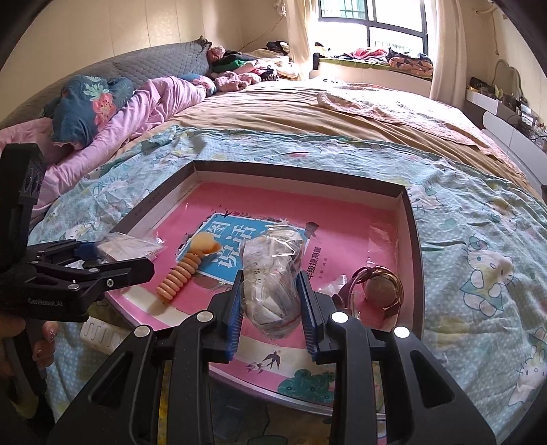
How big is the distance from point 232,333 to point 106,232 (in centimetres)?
30.1

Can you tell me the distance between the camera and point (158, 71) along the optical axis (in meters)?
1.17

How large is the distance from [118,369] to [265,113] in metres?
0.69

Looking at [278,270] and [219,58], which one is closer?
[278,270]

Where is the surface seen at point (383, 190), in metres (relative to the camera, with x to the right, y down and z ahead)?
(0.130, -0.041, 0.217)

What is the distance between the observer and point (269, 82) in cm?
140.3

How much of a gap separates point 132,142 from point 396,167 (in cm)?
90.2

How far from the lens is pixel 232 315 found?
79 mm

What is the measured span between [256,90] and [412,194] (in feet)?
3.88

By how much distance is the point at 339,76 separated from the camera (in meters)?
2.01

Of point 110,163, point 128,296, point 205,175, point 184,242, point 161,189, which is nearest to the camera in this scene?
point 128,296

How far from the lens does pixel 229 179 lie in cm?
29.5

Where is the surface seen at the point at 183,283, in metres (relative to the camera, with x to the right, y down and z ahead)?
(-0.081, 0.053, 0.177)

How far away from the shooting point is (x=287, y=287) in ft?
0.35

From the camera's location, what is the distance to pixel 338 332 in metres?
0.07

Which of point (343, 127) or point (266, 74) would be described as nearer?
point (343, 127)

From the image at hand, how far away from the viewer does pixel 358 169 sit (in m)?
0.30

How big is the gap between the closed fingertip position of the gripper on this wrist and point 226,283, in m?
0.07

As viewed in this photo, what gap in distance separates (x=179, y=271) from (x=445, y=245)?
0.28 metres

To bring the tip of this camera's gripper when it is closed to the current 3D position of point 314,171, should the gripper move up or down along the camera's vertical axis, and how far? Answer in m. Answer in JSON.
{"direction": "up", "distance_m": 0.101}

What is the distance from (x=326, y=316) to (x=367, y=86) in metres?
1.57

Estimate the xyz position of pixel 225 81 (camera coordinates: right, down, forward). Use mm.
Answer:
(-349, -1087, 1291)

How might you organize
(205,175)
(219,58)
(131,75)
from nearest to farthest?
(205,175), (131,75), (219,58)

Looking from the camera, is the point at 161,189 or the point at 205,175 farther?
the point at 205,175

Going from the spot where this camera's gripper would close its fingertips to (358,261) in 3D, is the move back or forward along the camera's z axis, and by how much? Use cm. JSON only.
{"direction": "forward", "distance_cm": 5.2}

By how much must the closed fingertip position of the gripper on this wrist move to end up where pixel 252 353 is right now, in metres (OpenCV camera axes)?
(-0.015, 0.056, 0.002)

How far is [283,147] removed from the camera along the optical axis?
39.5cm
